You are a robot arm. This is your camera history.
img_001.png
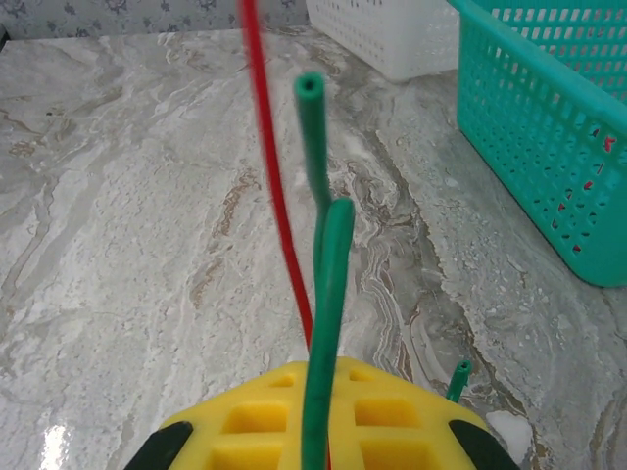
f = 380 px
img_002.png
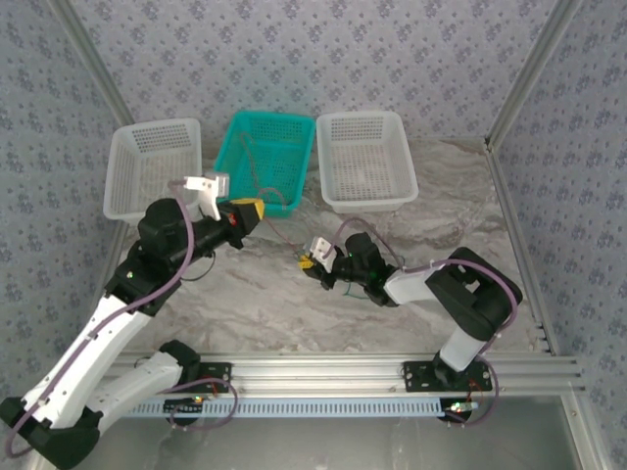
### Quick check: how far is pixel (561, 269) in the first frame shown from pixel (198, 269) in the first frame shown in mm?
221

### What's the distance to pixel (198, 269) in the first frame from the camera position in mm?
222

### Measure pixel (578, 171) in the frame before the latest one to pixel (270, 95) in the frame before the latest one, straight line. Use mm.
271

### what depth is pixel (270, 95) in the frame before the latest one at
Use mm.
373

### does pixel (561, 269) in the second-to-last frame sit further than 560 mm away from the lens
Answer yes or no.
no

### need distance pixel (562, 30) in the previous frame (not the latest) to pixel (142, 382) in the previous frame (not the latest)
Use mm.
406

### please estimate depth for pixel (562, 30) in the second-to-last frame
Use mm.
323

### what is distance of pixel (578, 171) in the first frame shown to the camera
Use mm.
203

